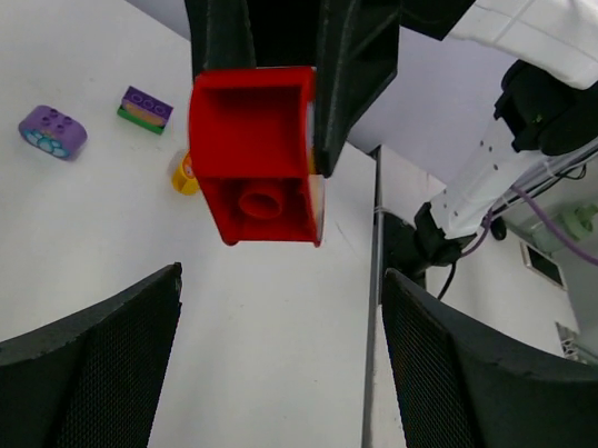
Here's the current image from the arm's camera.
camera-to-pixel <436, 122> distance (inches)	33.9
camera-to-red lego at <260, 158> distance (inches)	4.5
pixel <255, 176> camera depth (inches)	4.5
